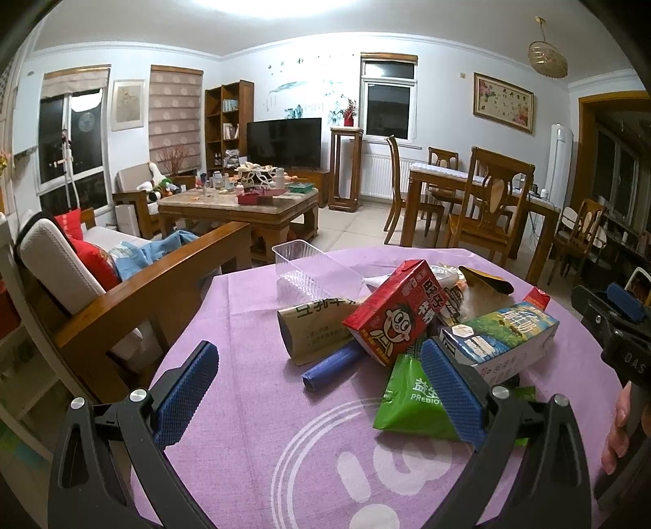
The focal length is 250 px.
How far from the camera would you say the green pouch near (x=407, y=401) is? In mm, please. 139
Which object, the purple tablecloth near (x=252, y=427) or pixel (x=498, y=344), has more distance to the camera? purple tablecloth near (x=252, y=427)
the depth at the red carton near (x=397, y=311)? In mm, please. 190
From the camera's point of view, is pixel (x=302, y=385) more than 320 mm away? No
